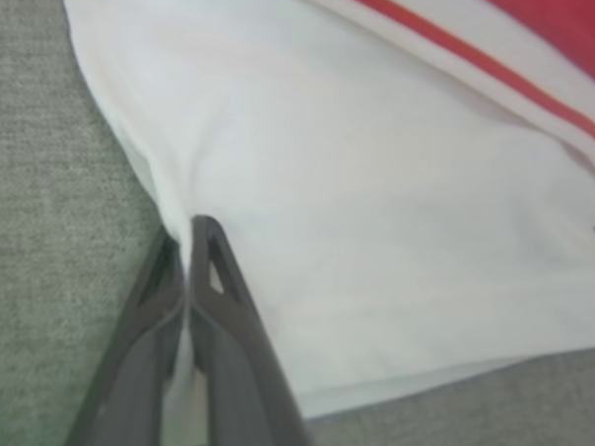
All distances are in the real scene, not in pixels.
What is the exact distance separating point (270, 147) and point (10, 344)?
0.070 m

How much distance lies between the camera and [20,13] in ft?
0.327

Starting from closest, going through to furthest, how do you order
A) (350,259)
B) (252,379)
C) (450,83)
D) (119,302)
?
(252,379) < (119,302) < (350,259) < (450,83)

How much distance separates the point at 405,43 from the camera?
13.2cm

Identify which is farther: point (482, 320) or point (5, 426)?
point (482, 320)

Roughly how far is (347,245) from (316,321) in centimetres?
1.9

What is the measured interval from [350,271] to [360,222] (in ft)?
0.040

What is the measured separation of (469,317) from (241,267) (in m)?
0.056

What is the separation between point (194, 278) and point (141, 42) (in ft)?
0.203

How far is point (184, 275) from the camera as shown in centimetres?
8.6

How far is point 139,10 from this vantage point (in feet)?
0.367

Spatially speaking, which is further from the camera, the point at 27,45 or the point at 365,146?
the point at 365,146

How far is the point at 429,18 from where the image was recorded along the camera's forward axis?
128 millimetres

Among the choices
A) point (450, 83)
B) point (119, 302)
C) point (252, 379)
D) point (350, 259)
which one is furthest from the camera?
point (450, 83)

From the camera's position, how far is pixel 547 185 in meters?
0.135

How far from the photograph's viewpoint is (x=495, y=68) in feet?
0.437

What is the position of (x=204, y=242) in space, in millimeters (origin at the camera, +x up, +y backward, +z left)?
(-4, -92, 18)

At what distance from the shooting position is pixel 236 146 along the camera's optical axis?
4.30 inches

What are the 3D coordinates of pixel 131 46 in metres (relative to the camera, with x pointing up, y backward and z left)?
(0.042, -0.108, 0.039)

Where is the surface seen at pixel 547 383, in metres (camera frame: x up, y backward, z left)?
(-0.040, -0.134, -0.061)

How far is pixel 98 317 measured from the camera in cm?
8.6

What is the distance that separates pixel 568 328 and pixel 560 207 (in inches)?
1.17

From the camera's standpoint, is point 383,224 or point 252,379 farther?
point 383,224
